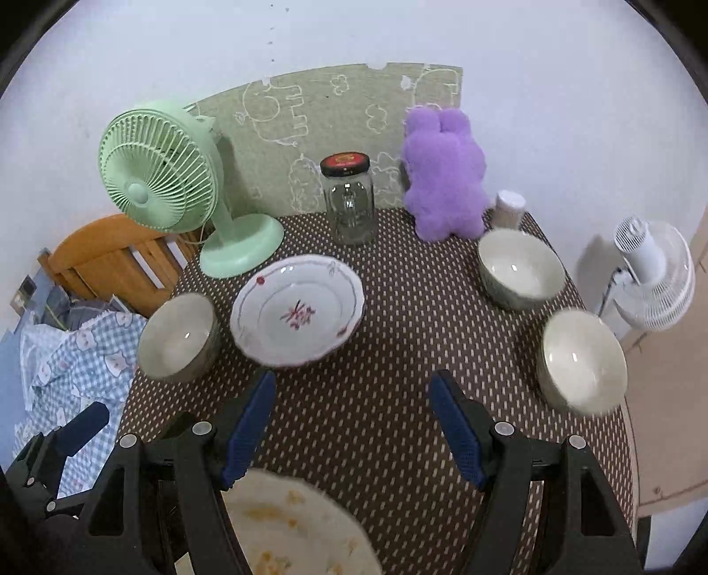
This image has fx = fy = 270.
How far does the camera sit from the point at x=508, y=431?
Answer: I'd estimate 6.8 cm.
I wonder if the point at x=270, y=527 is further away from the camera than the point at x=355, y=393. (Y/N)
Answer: N
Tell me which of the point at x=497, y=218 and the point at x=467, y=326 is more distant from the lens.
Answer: Farther: the point at x=497, y=218
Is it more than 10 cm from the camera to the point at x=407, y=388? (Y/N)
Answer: Y
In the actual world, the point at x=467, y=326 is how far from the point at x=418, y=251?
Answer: About 15.1 cm apart.
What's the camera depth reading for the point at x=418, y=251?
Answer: Around 41.7 cm.
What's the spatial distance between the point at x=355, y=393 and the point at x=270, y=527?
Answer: About 17.1 cm, straight-line.
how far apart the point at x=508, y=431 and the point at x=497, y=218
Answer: I'd say 44.4 cm.
